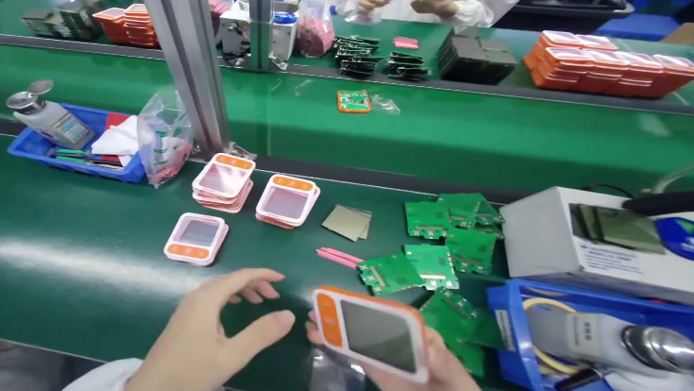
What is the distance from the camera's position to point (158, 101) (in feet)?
0.994

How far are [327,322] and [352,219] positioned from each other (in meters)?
0.236

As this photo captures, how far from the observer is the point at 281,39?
1.922ft

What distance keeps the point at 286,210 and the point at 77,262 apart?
0.982 ft

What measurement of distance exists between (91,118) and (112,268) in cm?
33.5

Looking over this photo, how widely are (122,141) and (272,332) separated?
1.345ft

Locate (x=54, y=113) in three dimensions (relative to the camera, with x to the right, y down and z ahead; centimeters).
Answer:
(-42.2, -15.5, 33.6)

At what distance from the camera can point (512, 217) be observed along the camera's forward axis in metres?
0.506

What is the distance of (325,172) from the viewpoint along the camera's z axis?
0.488 meters

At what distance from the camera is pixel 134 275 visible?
0.356m

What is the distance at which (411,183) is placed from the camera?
20.78 inches

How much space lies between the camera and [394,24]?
89.5 cm

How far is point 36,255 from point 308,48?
2.396ft

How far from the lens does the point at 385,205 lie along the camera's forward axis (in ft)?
1.625

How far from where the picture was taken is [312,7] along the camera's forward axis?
1.965 ft

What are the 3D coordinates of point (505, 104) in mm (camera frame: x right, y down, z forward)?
(316, -254, 712)

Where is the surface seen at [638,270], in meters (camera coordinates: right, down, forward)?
(0.282, 0.095, 0.410)

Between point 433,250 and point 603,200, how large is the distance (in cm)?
20.2

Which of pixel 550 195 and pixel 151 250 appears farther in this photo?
pixel 550 195
